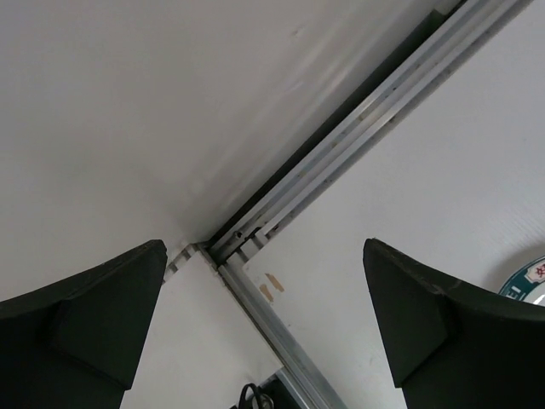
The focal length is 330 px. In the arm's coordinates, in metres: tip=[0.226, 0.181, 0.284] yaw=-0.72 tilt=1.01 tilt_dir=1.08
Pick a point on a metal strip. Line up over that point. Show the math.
Metal strip: pixel (466, 30)
Going straight down, the gripper lands at: (345, 238)
Offset right in the image ≈ 0.144 m
Offset up in the image ≈ 0.238 m
Image right, in the arm's axes = (cos(yaw), sin(yaw)) = (cos(-0.72), sin(-0.72)) = (0.752, -0.659)
Image up, in the arm's axes = (-sin(yaw), cos(yaw)) = (0.659, 0.752)
Move = offset right × image right + offset up × image up = 0.144 × (0.752, -0.659) + 0.238 × (0.659, 0.752) = (0.265, 0.084) m
Target = tip + move = (0.226, 0.181) + (0.265, 0.084) = (0.491, 0.265) m
Length of the move = √(0.265² + 0.084²) = 0.278 m
Lined up before moving (within 0.02 m)? 0.278 ≥ 0.02, so no
